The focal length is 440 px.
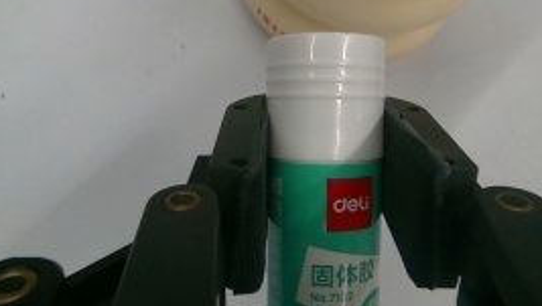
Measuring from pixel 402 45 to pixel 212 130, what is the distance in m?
0.088

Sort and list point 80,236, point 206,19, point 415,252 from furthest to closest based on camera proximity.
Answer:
point 206,19 > point 80,236 > point 415,252

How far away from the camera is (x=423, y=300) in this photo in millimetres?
181

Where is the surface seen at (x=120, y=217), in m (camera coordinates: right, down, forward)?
(-0.059, 0.025, 0.178)

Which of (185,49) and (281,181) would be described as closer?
(281,181)

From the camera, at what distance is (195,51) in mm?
193

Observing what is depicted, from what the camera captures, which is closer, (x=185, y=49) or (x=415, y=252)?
(x=415, y=252)

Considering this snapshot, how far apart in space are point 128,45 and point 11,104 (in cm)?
5.2

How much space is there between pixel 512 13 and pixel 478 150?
7.5cm

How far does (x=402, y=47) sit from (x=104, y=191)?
0.444 ft

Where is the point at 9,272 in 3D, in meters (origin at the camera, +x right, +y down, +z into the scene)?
(-0.037, 0.017, 0.065)

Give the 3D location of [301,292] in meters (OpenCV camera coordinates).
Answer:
(0.007, 0.029, 0.094)

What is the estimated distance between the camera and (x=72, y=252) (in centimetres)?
17.4

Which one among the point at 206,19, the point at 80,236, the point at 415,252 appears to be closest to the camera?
the point at 415,252

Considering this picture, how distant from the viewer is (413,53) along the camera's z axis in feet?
0.660

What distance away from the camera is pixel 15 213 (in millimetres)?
175

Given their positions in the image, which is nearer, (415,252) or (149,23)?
(415,252)

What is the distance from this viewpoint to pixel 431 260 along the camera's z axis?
8.0 cm

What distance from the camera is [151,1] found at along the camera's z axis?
0.195 metres

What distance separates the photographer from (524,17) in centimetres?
21.0

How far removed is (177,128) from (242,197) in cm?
11.4

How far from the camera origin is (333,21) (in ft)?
0.509

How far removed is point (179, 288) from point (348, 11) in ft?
0.389
